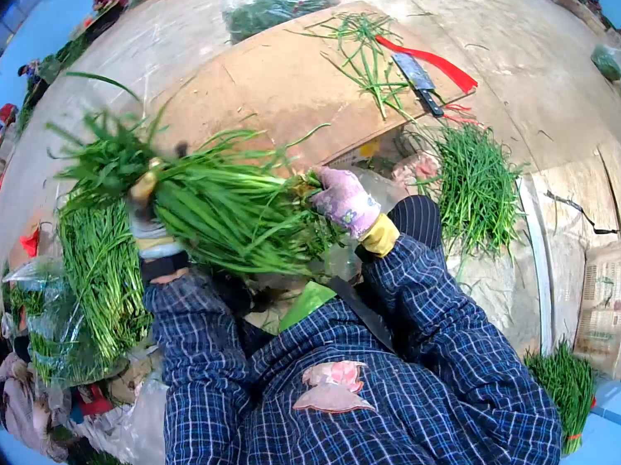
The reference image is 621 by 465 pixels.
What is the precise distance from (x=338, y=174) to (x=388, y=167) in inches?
25.75

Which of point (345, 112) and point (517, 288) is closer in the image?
point (345, 112)

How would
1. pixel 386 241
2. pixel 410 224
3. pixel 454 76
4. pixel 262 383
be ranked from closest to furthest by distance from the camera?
1. pixel 386 241
2. pixel 262 383
3. pixel 410 224
4. pixel 454 76

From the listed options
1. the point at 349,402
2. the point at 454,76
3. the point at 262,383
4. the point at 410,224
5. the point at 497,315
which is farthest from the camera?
the point at 497,315

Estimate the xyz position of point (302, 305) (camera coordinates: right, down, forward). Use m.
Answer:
(-0.022, 0.185, 0.623)

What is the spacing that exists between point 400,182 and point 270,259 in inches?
26.41

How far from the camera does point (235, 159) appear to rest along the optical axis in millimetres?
395

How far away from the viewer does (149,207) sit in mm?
260

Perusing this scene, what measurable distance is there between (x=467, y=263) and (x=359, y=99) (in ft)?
2.300

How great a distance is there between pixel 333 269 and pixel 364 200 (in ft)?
1.585

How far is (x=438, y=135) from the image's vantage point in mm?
924

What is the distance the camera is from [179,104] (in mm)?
670

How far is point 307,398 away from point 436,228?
37.7 centimetres

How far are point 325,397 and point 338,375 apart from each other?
68 millimetres

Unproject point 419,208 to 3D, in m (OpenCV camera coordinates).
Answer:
(0.208, -0.047, 0.453)

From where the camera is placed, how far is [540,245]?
2.588ft

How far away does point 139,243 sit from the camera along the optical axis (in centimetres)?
28.0

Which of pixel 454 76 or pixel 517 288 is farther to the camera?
pixel 517 288

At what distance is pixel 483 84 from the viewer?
988 millimetres

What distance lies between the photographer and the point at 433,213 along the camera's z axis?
0.450 metres

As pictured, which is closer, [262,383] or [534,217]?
[262,383]

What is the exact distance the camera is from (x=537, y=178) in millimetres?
799

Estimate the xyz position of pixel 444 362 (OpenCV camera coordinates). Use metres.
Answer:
(0.171, 0.168, 0.263)
